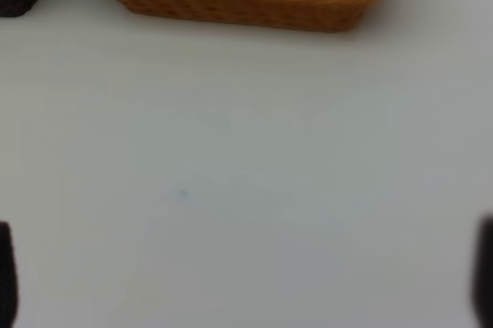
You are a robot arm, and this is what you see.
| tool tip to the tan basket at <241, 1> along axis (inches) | 16.4 |
